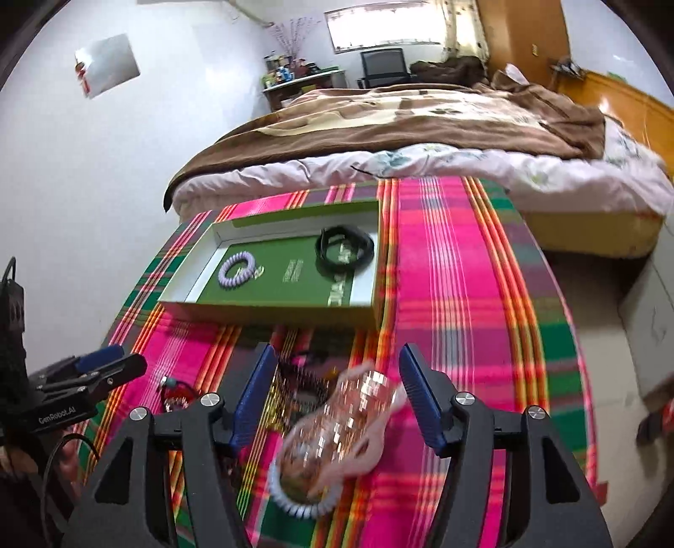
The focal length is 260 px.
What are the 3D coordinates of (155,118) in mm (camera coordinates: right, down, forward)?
(-1109, -1017, 1062)

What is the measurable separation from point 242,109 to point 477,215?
2.307m

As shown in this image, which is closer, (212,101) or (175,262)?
(175,262)

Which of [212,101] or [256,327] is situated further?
[212,101]

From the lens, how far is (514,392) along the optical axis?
0.466 feet

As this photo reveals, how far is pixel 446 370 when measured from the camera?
171 millimetres

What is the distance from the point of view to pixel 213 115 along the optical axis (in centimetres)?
151.6

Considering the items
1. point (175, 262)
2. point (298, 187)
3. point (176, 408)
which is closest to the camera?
point (176, 408)

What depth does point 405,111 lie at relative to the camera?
851 millimetres

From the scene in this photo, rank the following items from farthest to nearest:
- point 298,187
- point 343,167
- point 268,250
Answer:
1. point 298,187
2. point 343,167
3. point 268,250

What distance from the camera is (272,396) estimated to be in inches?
7.42

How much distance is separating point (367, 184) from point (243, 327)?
0.274m

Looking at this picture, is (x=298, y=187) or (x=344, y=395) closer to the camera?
(x=344, y=395)

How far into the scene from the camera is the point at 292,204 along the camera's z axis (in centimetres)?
38.9

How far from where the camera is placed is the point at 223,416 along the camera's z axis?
0.221 ft

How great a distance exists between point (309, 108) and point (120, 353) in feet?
3.951

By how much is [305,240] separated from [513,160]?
550 mm

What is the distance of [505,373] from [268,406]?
183mm

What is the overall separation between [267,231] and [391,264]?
173 mm

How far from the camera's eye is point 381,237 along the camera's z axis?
25.8cm

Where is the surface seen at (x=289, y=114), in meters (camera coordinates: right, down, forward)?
(-0.205, -0.759, 0.981)

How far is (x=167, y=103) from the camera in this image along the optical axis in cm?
110.4

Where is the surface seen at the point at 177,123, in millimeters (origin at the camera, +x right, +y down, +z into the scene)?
(-1043, -1056, 1240)
